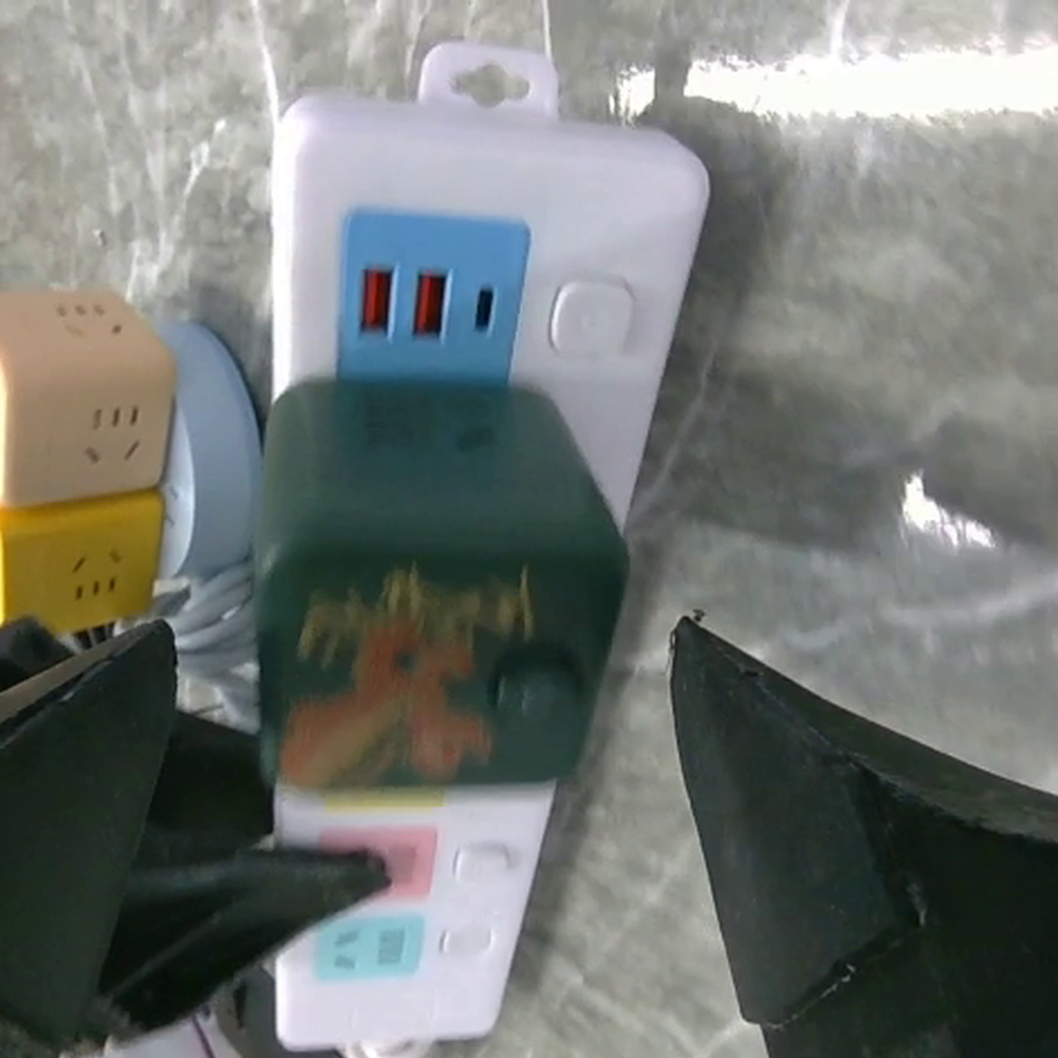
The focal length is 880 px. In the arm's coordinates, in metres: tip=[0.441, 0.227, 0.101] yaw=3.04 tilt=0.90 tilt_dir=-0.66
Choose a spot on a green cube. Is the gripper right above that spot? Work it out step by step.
Green cube: pixel (440, 550)
Where the gripper would land: (418, 643)
Offset right in the picture ≈ 0.012 m
Offset up in the picture ≈ 0.024 m
Picture right, in the arm's axes = (cos(yaw), sin(yaw)) = (cos(3.04), sin(3.04)) = (-0.995, 0.101)
Picture up, in the arm's axes = (-sin(yaw), cos(yaw)) = (-0.101, -0.995)
Move = offset right × picture right + offset up × picture up = 0.012 × (-0.995, 0.101) + 0.024 × (-0.101, -0.995) = (-0.014, -0.023) m
Target = tip + move = (0.441, 0.227) + (-0.014, -0.023) = (0.427, 0.204) m
Length of the move = √((-0.014)² + (-0.023)²) = 0.027 m
Lined up (within 0.02 m)? 0.027 ≥ 0.02, so no
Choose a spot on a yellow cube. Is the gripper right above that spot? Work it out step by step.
Yellow cube: pixel (70, 565)
Where the gripper would land: (418, 643)
Offset right in the picture ≈ -0.205 m
Offset up in the picture ≈ -0.067 m, ignoring height (the point only appears above the landing spot because of the viewpoint)
Picture right, in the arm's axes = (cos(yaw), sin(yaw)) = (cos(3.04), sin(3.04)) = (-0.995, 0.101)
Picture up, in the arm's axes = (-sin(yaw), cos(yaw)) = (-0.101, -0.995)
Move = offset right × picture right + offset up × picture up = -0.205 × (-0.995, 0.101) + (-0.067) × (-0.101, -0.995) = (0.211, 0.046) m
Target = tip + move = (0.441, 0.227) + (0.211, 0.046) = (0.652, 0.273) m
Length of the move = √(0.211² + 0.046²) = 0.216 m
Lined up (within 0.02 m)? 0.216 ≥ 0.02, so no
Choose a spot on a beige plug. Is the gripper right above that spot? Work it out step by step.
Beige plug: pixel (61, 379)
Where the gripper would land: (418, 643)
Offset right in the picture ≈ -0.182 m
Offset up in the picture ≈ 0.007 m
Picture right, in the arm's axes = (cos(yaw), sin(yaw)) = (cos(3.04), sin(3.04)) = (-0.995, 0.101)
Picture up, in the arm's axes = (-sin(yaw), cos(yaw)) = (-0.101, -0.995)
Move = offset right × picture right + offset up × picture up = -0.182 × (-0.995, 0.101) + 0.007 × (-0.101, -0.995) = (0.180, -0.025) m
Target = tip + move = (0.441, 0.227) + (0.180, -0.025) = (0.621, 0.202) m
Length of the move = √(0.180² + (-0.025)²) = 0.182 m
Lined up (within 0.02 m)? 0.182 ≥ 0.02, so no
